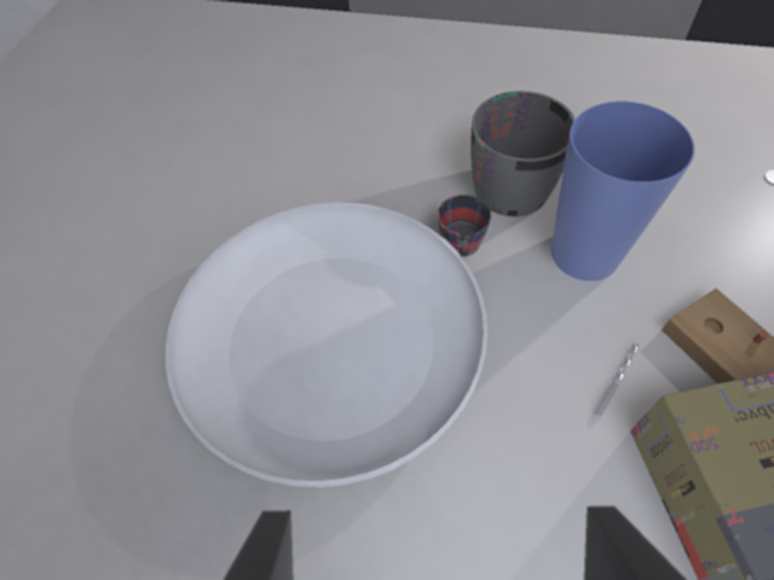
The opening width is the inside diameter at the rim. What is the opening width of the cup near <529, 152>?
86 mm.
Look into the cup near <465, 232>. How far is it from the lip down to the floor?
36 mm.
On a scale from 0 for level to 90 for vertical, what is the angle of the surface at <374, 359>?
0 deg.
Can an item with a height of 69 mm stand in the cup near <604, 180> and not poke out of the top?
Yes.
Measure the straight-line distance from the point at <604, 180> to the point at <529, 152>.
186 mm.
